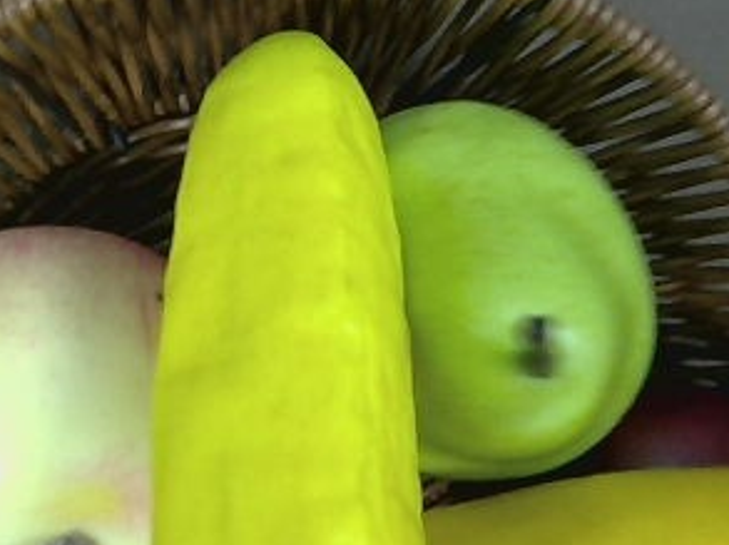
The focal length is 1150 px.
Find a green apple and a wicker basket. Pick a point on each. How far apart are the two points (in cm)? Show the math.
Green apple: at (526, 274), depth ≈ 20.3 cm
Wicker basket: at (46, 108), depth ≈ 24.5 cm
Difference across the image ≈ 9.6 cm
Depth difference = 24.5 - 20.3 = 4.2 cm
Total distance = √(difference across the image² + depth difference²) = √(9.6² + 4.2²) = 10.5 cm
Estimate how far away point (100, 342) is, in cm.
22.1
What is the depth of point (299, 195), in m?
0.182
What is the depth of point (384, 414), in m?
0.165
